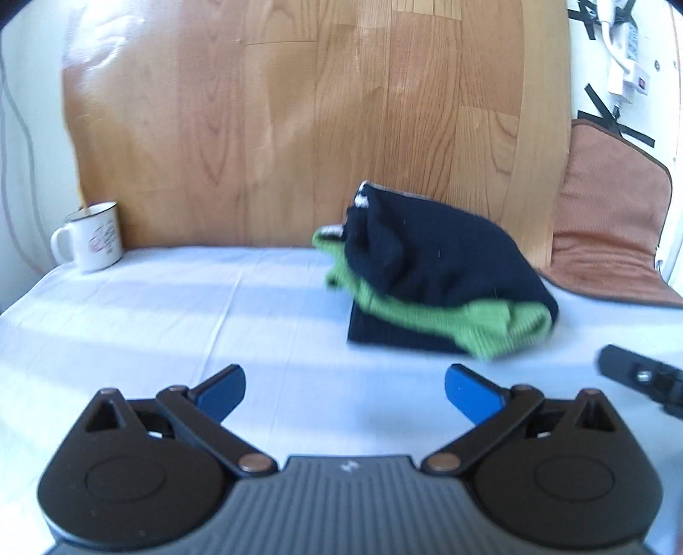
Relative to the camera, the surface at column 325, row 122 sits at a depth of 0.340 metres.
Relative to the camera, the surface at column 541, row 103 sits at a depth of 0.308 metres.
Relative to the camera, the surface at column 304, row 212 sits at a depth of 0.401 metres.
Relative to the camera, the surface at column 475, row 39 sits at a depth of 0.275 metres.
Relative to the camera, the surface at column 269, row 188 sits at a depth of 0.380 metres.
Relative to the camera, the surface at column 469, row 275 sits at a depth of 0.234 metres.
